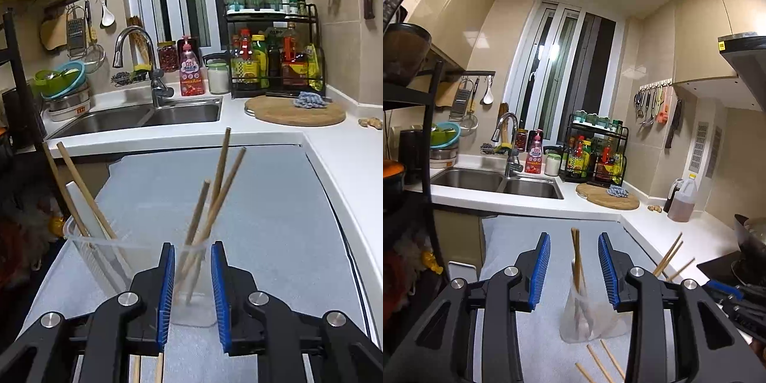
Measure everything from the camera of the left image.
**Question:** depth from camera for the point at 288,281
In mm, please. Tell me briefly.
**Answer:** The point at 288,281 has a depth from the camera of 320mm.

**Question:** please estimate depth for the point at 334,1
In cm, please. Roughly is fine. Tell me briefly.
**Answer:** The z-distance from the camera to the point at 334,1 is 62cm.

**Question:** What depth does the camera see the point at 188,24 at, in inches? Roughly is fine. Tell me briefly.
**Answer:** The point at 188,24 has a depth from the camera of 43in.

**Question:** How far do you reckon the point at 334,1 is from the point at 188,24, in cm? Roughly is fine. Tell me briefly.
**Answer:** The point at 188,24 lies at a distance from the point at 334,1 of about 73cm.

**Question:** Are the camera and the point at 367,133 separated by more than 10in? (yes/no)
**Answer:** yes

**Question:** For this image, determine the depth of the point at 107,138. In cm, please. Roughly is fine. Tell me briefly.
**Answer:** In this image, the depth of the point at 107,138 is roughly 77cm.

